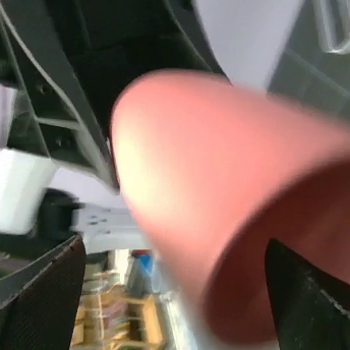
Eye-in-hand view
Input: Should the end effector go left or right so it's aligned with the cup at x=252, y=207?
Output: right
Input: What is the depth value of the cup at x=252, y=207?
Output: 0.094m
